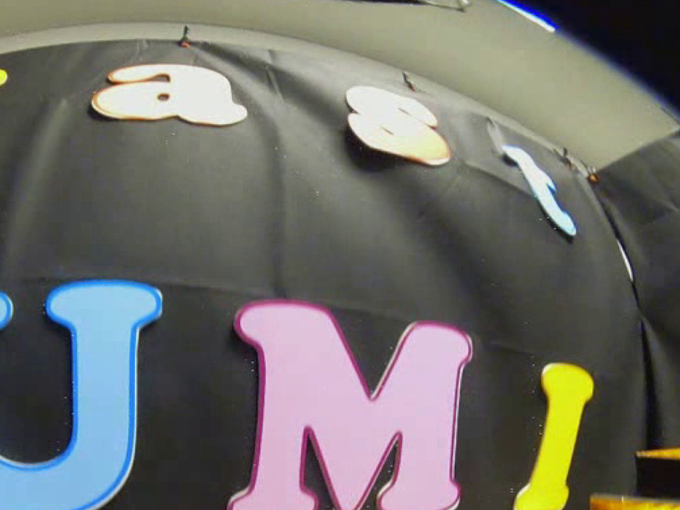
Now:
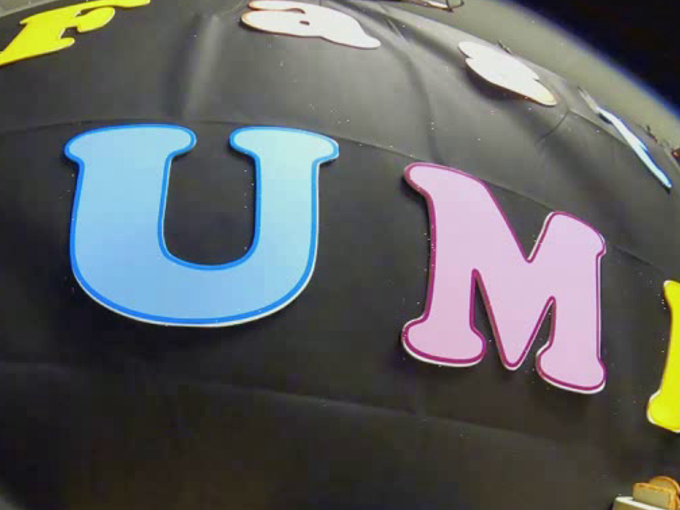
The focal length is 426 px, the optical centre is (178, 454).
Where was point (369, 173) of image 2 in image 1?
[196, 326]
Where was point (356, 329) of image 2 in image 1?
[183, 509]
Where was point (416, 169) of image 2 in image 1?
[248, 313]
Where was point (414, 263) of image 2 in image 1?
[242, 430]
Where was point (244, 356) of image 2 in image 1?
out of view
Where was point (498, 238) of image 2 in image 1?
[338, 379]
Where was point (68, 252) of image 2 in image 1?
out of view
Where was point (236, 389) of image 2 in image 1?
out of view
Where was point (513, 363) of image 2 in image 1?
out of view
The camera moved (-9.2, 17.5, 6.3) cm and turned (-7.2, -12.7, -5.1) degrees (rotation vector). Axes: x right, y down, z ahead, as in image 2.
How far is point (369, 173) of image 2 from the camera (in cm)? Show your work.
Same point in image 1: (196, 326)
Lens distortion: too large to triangulate
Estimated depth ≈ 37.7 cm
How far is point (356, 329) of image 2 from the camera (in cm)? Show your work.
Same point in image 1: (183, 509)
Lens distortion: too large to triangulate
Estimated depth ≈ 44.3 cm
